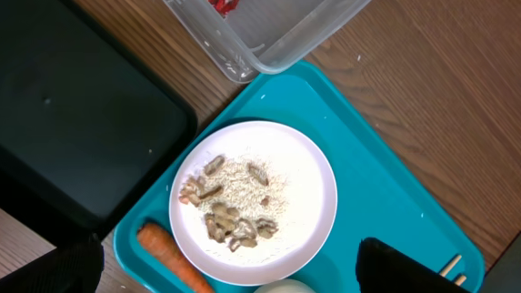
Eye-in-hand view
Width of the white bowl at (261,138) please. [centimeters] About 18.5 centimeters, judging by the image.
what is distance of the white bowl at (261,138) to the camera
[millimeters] Its depth is about 326 millimeters.
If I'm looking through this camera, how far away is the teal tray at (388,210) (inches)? Roughly 14.5 inches.
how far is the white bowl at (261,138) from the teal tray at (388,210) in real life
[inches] It comes to 7.6 inches.
